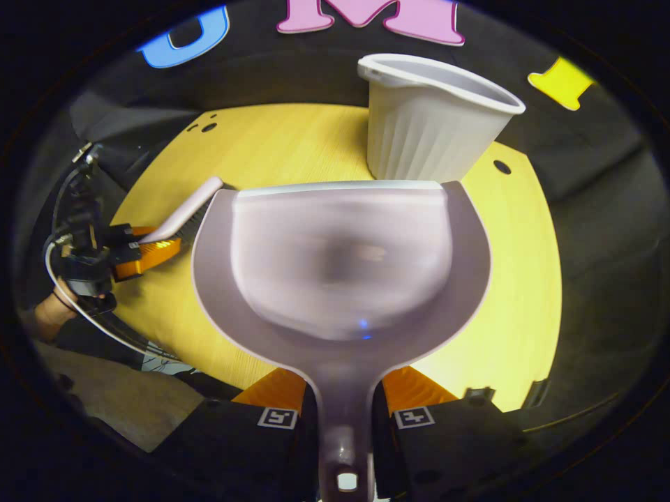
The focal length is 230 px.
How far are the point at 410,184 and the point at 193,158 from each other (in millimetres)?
563

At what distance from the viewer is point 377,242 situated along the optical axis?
0.171m

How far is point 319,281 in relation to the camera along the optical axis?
0.557 ft

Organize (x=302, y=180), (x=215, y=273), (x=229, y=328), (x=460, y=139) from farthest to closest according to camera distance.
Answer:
(x=302, y=180)
(x=460, y=139)
(x=215, y=273)
(x=229, y=328)

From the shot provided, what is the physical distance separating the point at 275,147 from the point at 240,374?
504 millimetres

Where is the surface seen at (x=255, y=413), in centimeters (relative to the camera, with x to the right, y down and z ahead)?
(-3.2, 7.2, 6.1)

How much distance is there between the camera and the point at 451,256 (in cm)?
15.8

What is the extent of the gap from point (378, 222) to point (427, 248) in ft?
0.148

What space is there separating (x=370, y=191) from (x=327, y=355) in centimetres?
13.9

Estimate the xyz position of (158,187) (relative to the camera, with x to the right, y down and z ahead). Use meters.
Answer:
(-0.460, -0.192, 0.423)

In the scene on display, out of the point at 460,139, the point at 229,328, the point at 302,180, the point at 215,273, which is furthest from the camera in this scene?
the point at 302,180

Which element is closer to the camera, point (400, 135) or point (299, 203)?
point (299, 203)

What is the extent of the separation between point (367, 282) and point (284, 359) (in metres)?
0.088

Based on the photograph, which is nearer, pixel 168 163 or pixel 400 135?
pixel 400 135

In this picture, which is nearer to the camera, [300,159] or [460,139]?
[460,139]

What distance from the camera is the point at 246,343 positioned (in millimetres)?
117

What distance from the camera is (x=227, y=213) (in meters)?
0.175

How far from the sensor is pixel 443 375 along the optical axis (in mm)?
239

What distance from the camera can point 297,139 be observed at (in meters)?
0.447

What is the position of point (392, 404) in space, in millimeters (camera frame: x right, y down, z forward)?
(25, 78, 74)

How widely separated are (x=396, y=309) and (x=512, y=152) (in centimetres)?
65.9

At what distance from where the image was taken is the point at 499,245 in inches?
12.37

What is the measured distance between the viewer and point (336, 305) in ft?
0.534
